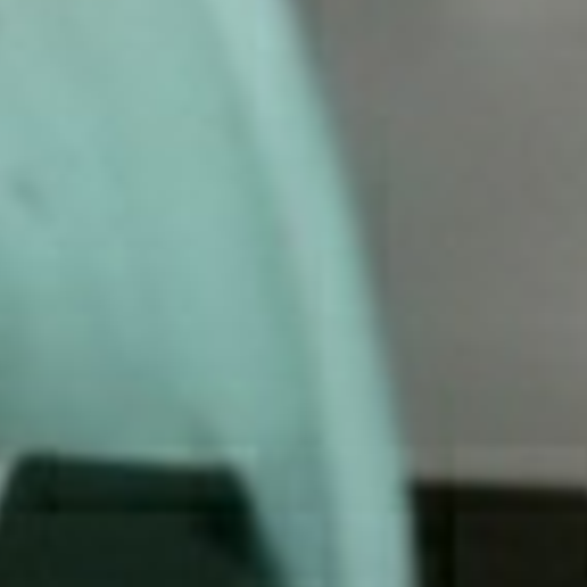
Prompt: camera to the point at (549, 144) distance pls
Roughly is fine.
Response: 96 mm.

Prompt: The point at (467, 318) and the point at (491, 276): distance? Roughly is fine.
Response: 4 mm.

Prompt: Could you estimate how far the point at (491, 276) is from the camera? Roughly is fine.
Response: 98 mm.

